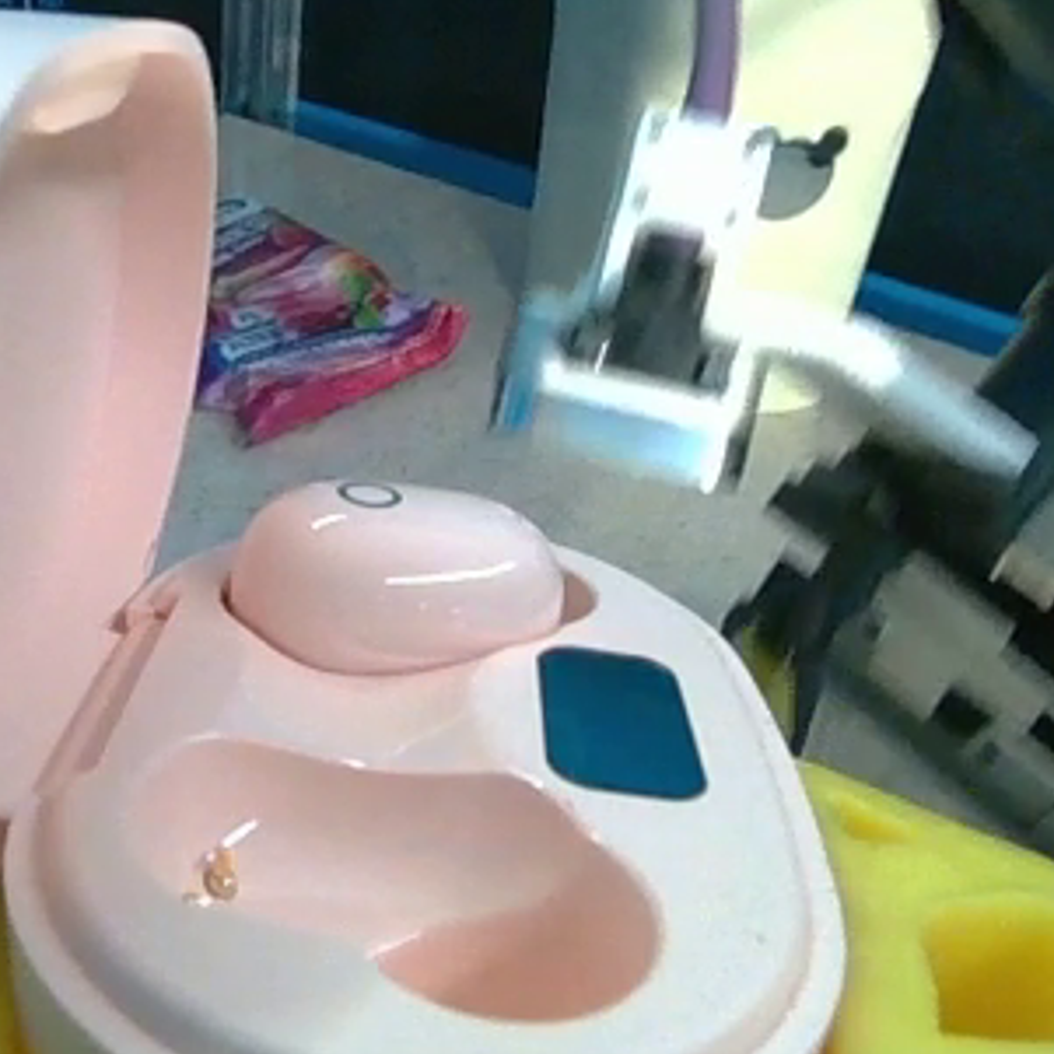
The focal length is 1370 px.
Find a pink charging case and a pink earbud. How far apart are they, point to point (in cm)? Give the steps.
Pink charging case: at (488, 915), depth ≈ 6.3 cm
Pink earbud: at (362, 576), depth ≈ 8.1 cm
Offset across the image ≈ 1.4 cm
Depth offset = 8.1 - 6.3 = 1.8 cm
Straight-line distance = sqrt(offset across the image^2 + depth offset^2) = sqrt(1.4^2 + 1.8^2) = 2.3 cm
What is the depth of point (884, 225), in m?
0.75
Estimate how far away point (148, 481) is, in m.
0.09
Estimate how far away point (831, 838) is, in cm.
7.2
